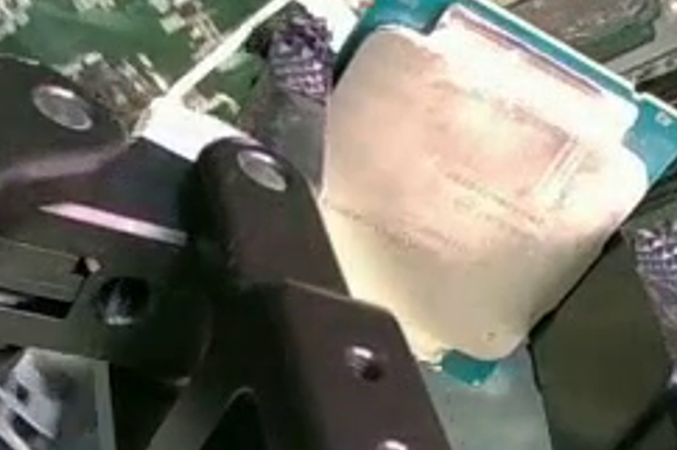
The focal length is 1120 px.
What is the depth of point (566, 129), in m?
0.139
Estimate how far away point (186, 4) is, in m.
0.290
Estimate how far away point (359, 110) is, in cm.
13.9
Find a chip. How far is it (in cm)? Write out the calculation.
Position in the image: (488, 166)
Edges: (327, 103), (593, 258)
Span in the image = √((593 − 327)² + (258 − 103)²) = 308 px
Real span ≈ 4.2 cm
Depth = focal length × real span / span in the image = 1120 × 4.2 / 308 = 15.3 cm
